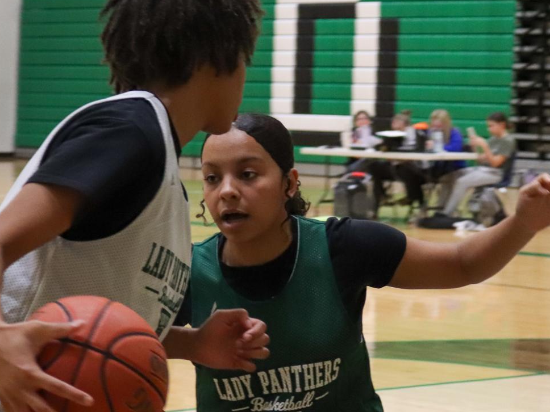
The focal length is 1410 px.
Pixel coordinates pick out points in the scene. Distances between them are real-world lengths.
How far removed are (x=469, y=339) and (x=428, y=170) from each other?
6.97 metres

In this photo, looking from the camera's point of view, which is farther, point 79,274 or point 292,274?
point 292,274

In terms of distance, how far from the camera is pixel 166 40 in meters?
2.37

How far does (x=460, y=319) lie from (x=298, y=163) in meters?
13.2

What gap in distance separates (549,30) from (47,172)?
18.2m

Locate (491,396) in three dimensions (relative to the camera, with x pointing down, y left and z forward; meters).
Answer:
(0.85, -0.97, 6.27)

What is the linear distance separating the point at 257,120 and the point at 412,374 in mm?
3912

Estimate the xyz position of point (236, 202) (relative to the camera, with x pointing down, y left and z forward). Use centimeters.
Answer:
(-1, 8, 301)

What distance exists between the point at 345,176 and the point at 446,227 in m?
1.25

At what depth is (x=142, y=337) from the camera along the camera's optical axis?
220cm

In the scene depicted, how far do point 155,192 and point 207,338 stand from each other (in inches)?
24.0

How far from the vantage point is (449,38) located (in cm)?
2009

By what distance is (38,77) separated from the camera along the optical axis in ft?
82.7

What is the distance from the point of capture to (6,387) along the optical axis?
1931 mm

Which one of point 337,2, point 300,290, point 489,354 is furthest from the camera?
point 337,2

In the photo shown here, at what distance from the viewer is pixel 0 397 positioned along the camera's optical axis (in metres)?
1.96

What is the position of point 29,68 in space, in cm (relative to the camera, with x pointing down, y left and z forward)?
(-247, 442, 2536)

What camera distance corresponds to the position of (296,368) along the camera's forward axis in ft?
9.97

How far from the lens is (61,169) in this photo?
2.06 m

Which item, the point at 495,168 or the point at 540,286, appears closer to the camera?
the point at 540,286

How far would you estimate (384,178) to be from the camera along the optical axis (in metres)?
15.0

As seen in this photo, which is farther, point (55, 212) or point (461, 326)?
point (461, 326)

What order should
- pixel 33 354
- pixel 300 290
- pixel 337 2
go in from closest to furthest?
pixel 33 354 < pixel 300 290 < pixel 337 2
